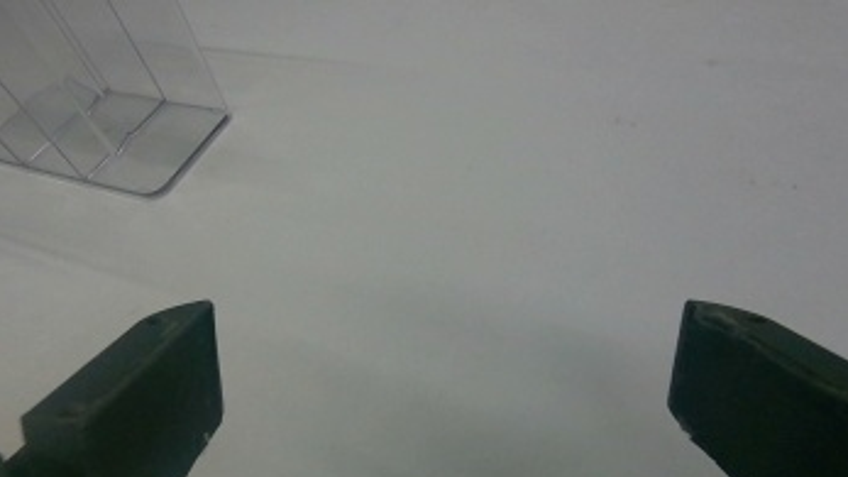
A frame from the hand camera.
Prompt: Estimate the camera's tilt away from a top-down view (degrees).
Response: About 41°

